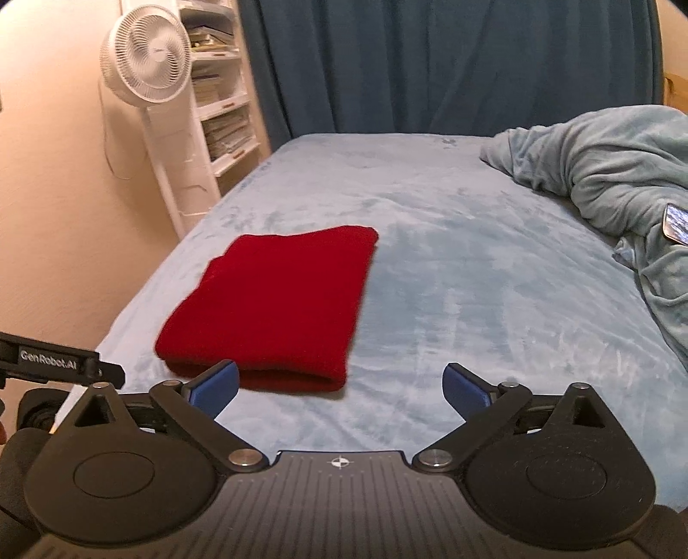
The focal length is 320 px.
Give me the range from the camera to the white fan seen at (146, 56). 597 millimetres
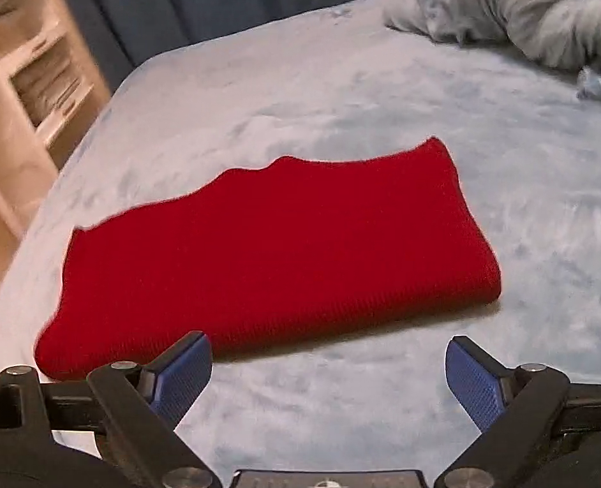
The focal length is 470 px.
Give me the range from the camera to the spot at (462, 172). 593 millimetres
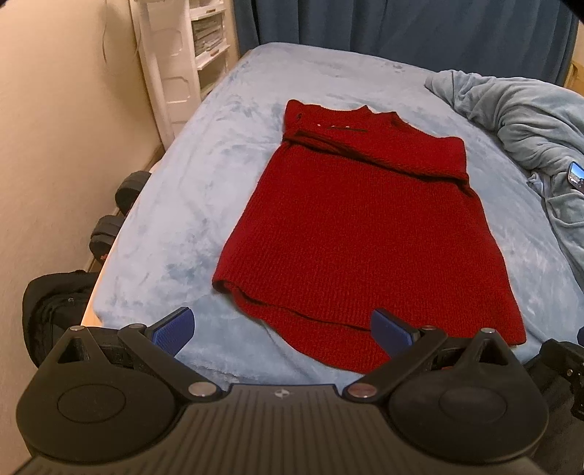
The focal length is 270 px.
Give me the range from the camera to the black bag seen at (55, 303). 414 millimetres
